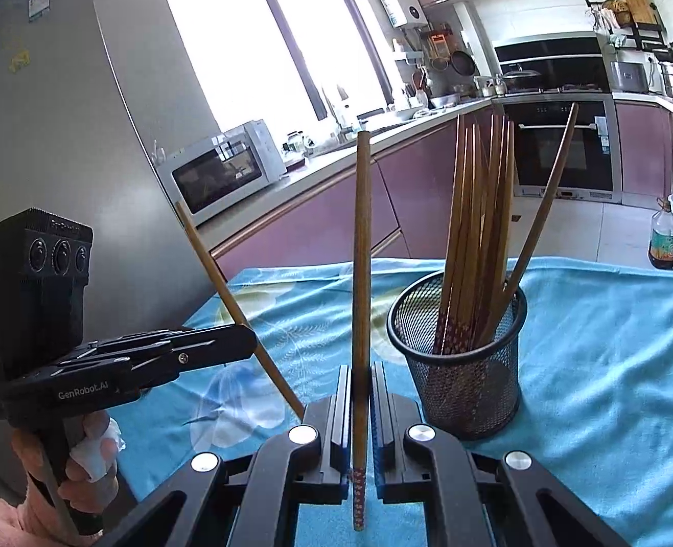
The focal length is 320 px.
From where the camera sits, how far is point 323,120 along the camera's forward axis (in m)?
1.634

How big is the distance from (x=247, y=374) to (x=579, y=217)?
6.897 feet

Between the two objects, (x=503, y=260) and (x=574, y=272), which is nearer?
(x=503, y=260)

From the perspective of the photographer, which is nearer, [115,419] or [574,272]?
[574,272]

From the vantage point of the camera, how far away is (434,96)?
6.851ft

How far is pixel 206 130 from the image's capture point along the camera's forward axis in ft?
4.128

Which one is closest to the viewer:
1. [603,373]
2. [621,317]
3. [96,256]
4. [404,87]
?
[603,373]

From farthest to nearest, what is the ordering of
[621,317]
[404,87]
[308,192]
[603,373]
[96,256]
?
[404,87] > [308,192] > [96,256] > [621,317] > [603,373]

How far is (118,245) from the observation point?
560 millimetres

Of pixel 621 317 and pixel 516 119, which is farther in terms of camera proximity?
pixel 516 119

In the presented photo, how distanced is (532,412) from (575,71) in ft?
8.238

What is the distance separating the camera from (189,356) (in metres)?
0.137

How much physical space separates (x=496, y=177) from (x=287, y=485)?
0.203 m

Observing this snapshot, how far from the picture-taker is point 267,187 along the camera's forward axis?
1.082m

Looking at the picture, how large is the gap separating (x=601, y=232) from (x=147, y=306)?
211.8 centimetres

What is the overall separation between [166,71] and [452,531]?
5.343ft

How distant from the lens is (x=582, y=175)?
159.5cm

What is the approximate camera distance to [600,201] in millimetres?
1576

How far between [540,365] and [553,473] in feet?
0.321

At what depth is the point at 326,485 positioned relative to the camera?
6.2 cm

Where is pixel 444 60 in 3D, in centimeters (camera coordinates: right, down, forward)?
(87.0, -182.9, 209.7)

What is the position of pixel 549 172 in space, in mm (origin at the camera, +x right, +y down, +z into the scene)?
(1502, -766, 1794)

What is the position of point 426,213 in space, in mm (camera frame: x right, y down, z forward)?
(418, -284, 1415)
